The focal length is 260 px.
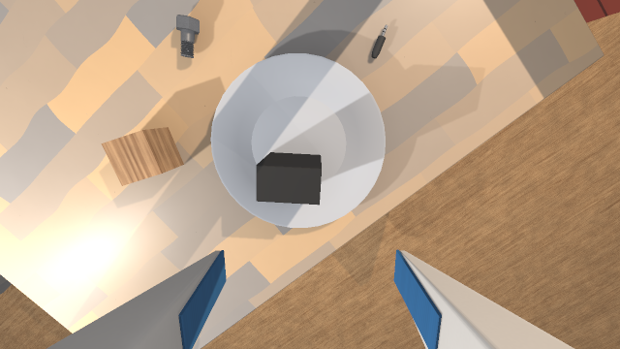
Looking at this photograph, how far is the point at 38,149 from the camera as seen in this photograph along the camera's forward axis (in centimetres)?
37.6

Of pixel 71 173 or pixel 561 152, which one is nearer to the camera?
pixel 71 173

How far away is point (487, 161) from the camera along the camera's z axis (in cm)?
123.8

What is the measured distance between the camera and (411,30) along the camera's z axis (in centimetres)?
32.6

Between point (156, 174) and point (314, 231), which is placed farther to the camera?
point (314, 231)

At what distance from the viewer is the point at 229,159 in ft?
1.164

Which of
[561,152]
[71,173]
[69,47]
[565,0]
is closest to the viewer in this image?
[565,0]

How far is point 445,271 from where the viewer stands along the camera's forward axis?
1.382 m

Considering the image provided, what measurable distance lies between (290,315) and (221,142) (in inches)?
55.28

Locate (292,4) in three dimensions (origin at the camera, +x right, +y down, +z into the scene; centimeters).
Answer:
(-2.2, -21.0, 32.3)

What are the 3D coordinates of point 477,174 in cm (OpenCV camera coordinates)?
(80.1, 0.2, 125.4)

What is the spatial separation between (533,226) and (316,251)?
1.438 metres

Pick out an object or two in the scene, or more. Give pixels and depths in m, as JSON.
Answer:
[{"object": "bolt", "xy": [187, 34], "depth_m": 0.316}, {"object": "plug", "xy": [379, 44], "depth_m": 0.322}, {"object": "block", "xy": [142, 154], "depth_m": 0.316}, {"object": "plate", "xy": [299, 123], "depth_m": 0.353}, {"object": "box", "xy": [289, 178], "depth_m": 0.279}]

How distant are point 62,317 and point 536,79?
0.807 m

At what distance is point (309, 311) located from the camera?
146.4 centimetres

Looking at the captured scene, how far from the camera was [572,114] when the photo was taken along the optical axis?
1178 mm

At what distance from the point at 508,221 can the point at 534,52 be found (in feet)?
4.158

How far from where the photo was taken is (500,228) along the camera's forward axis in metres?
1.316
